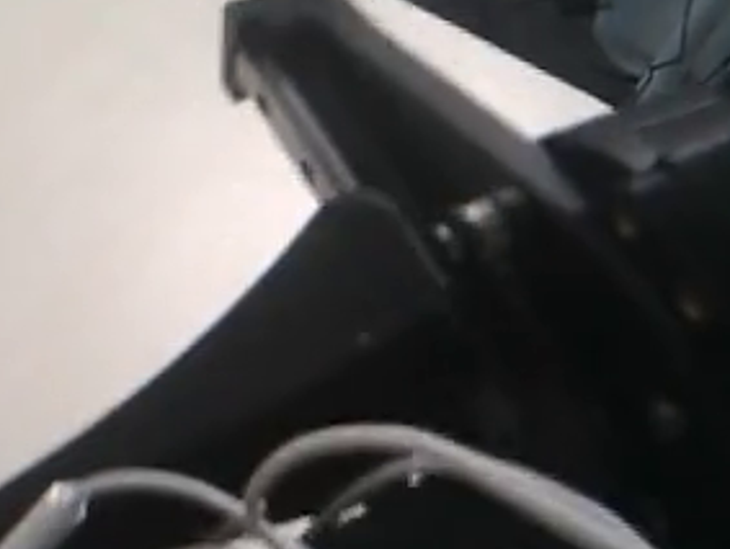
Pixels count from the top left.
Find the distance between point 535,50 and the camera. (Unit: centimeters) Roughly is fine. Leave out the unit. 234
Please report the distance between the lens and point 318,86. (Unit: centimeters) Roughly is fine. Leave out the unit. 18
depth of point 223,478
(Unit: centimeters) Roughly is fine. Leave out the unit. 15
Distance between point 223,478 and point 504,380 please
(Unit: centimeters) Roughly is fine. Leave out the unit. 4
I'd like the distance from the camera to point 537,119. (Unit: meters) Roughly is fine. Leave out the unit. 0.80
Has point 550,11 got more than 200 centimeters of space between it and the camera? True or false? True
